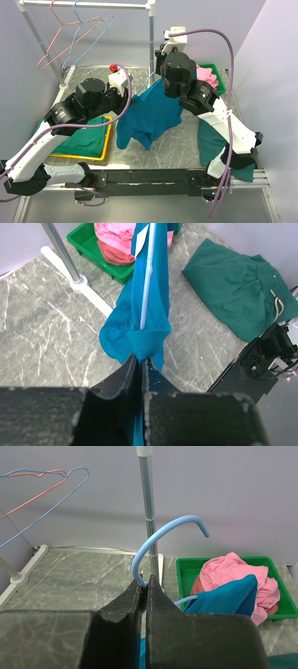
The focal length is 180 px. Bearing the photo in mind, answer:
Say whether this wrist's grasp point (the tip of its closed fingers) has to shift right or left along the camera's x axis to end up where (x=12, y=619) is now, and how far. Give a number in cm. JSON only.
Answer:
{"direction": "left", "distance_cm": 2.0}

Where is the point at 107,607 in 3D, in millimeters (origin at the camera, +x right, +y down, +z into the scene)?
(-20, 23, 81)

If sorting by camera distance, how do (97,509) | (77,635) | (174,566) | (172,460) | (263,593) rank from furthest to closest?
(174,566) > (97,509) > (263,593) > (172,460) > (77,635)

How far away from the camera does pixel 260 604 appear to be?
0.607m

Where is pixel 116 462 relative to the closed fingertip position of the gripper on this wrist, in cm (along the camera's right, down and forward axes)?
(-10.3, -30.1, 39.3)

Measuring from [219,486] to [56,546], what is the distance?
0.757m

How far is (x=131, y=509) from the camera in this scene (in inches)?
26.57

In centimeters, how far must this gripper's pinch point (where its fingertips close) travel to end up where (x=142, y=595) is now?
5.1

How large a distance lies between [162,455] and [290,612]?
0.630 metres

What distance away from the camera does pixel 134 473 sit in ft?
1.849

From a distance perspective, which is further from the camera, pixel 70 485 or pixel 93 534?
pixel 93 534

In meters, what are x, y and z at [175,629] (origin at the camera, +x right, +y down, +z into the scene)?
(0.004, 0.013, 0.032)

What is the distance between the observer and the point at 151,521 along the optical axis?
39.5cm

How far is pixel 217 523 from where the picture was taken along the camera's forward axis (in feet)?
2.156

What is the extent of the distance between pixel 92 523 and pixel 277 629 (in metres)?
0.778

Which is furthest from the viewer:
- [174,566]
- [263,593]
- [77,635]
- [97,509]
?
[174,566]

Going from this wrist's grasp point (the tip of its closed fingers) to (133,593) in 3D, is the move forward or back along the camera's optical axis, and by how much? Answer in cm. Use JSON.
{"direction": "back", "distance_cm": 4.8}

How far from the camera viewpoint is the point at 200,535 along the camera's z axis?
71.0 cm

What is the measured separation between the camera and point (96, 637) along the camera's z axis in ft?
0.116

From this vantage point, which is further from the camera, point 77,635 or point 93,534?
point 93,534

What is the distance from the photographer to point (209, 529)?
2.235 feet

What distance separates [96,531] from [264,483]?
627 millimetres

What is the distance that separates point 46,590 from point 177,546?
55.9 centimetres

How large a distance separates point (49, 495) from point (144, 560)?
0.442 m

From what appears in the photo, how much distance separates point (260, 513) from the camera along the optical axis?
599 millimetres

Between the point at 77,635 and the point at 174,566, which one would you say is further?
the point at 174,566

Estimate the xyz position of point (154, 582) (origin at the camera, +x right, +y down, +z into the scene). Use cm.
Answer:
(0.1, 1.7, 12.1)
